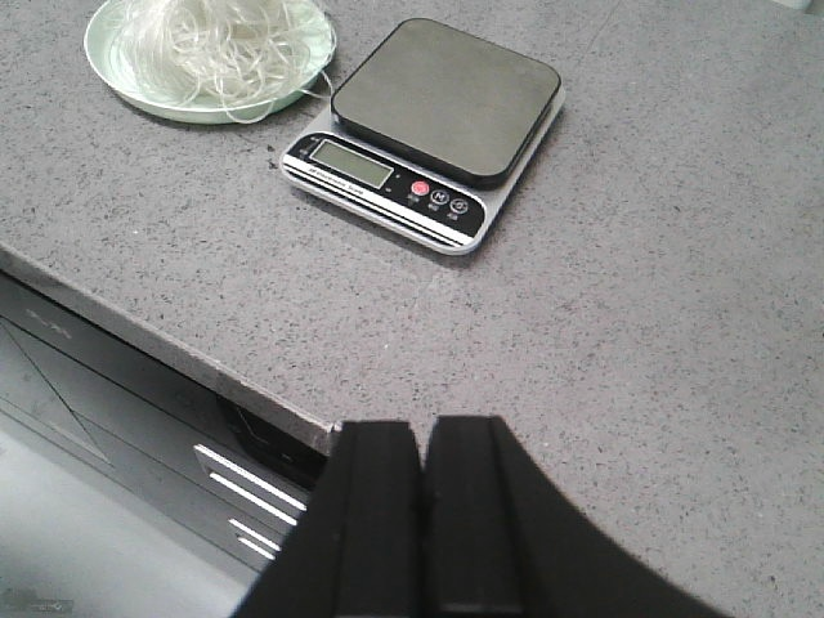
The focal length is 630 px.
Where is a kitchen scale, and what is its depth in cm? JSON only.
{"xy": [425, 140], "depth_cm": 43.6}
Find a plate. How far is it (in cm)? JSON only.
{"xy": [101, 44], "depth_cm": 48.5}
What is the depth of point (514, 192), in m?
0.468
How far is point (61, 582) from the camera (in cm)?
104.5
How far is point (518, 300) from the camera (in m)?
0.411
